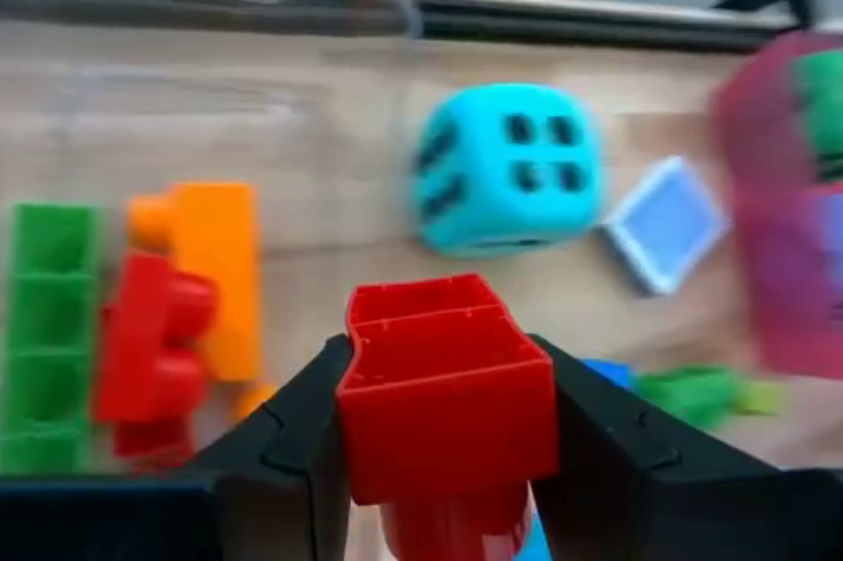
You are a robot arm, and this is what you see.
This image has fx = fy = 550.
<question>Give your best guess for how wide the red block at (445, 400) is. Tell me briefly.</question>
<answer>That'd be about 1.2 in.</answer>
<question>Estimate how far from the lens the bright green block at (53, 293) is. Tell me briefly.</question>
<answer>9.0 in from the camera.</answer>
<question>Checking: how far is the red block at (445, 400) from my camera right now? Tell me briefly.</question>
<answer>Its depth is about 3.0 in.</answer>
